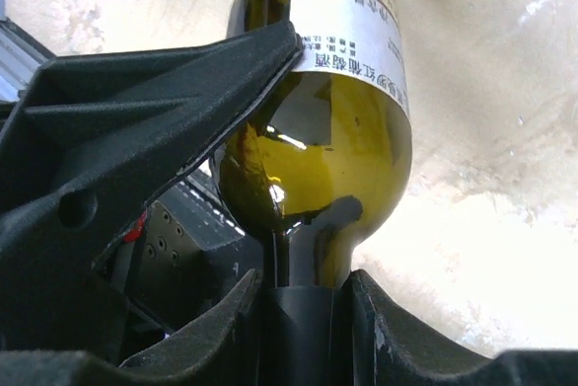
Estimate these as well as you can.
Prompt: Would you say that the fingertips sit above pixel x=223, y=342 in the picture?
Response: yes

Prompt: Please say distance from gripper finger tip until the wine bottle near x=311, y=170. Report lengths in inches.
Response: approximately 1.7 inches

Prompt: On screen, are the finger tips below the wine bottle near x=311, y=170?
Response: yes

